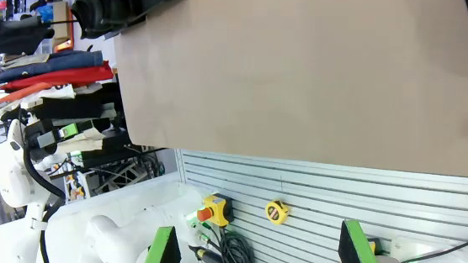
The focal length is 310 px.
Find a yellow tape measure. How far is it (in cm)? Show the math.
Location: (275, 208)
Opposite edges: (268, 203), (284, 219)
Apparent size = sqrt((284 - 268)**2 + (219 - 203)**2) = 23 px
Real size ~ 5.9 cm
Depth = focal length * real size / apparent size = 310 * 5.9 / 23 = 79.5 cm
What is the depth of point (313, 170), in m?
0.667
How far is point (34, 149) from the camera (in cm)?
60.5
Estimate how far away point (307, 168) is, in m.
0.679
